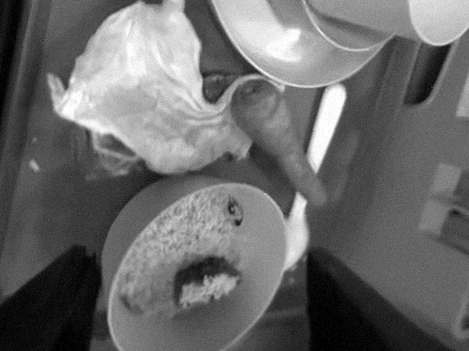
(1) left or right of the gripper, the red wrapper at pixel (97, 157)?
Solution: left
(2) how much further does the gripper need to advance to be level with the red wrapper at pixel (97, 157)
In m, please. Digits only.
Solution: 0.133
